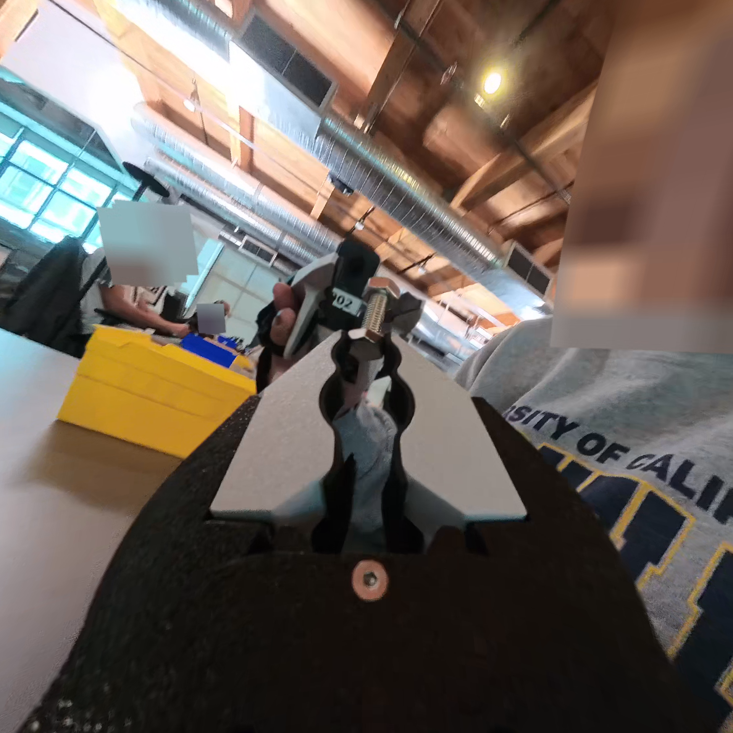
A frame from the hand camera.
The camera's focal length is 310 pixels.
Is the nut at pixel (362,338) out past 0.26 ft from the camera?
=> Yes.
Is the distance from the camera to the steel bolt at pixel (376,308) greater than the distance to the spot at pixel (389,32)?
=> No.
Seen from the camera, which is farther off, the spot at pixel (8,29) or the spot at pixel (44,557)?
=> The spot at pixel (8,29) is farther.
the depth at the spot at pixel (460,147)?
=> I'd say 9.8 ft.
